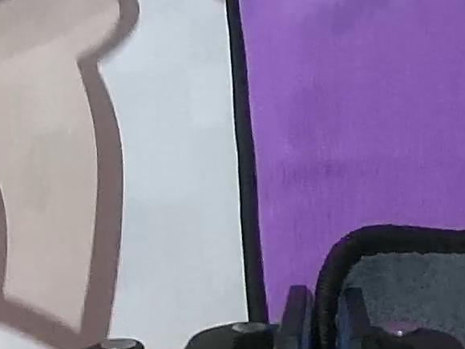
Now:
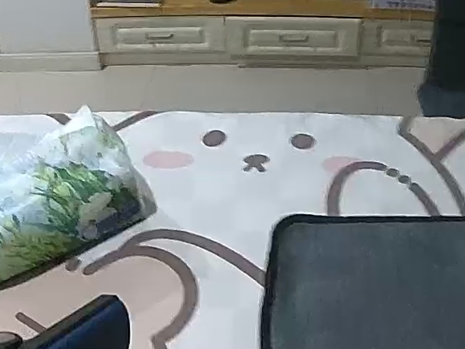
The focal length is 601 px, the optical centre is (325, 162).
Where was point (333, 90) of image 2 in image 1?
out of view
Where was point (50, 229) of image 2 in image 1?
out of view
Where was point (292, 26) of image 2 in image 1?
out of view
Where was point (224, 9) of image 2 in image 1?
out of view
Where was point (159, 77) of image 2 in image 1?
out of view
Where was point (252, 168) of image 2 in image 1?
out of view
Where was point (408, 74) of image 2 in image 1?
out of view
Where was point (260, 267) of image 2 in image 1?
out of view
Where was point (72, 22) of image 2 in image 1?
out of view
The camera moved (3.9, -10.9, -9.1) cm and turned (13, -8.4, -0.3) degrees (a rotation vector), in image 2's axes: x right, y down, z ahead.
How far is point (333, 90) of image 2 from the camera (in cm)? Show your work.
In image 1: out of view, so can't triangulate
Depth by eye ≈ 210.8 cm
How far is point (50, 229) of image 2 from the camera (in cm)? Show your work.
In image 1: out of view, so can't triangulate
Depth by eye ≈ 42.0 cm
